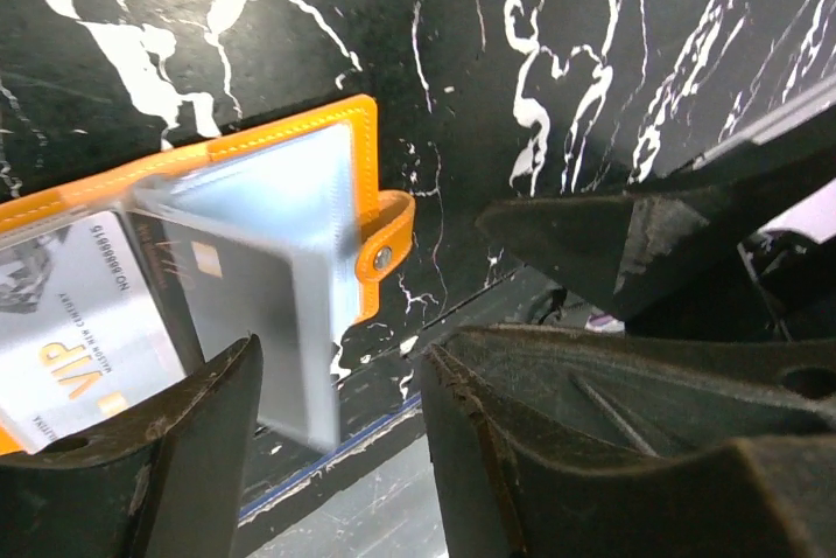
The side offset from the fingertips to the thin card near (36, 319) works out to 87 mm to the left.
